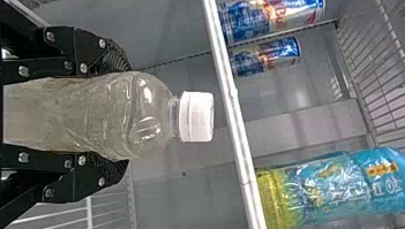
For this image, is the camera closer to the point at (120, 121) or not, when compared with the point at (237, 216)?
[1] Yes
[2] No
1
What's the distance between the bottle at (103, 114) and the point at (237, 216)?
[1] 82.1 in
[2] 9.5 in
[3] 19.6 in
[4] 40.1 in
3
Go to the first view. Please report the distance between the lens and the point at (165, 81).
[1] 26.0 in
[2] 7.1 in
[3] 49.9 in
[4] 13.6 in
1
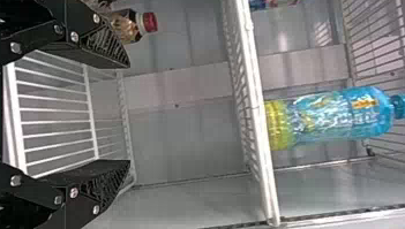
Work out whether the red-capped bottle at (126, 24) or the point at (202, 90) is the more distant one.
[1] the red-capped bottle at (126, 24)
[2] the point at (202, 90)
2
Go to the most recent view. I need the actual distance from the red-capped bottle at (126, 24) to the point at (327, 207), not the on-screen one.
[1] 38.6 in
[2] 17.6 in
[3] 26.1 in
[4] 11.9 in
2
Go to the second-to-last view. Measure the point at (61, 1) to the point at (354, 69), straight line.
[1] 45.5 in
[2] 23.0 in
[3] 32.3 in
2
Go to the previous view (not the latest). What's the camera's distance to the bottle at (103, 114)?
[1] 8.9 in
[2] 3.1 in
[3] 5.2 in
3
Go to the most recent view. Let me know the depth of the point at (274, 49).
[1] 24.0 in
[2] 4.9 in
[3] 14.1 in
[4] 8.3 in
1
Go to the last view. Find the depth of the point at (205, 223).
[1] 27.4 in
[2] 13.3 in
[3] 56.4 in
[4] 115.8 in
2
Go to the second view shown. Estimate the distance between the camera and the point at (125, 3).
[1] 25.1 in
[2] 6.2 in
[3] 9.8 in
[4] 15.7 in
1
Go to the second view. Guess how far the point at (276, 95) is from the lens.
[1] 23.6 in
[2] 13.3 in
1
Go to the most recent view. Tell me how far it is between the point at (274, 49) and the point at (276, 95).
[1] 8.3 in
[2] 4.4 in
2
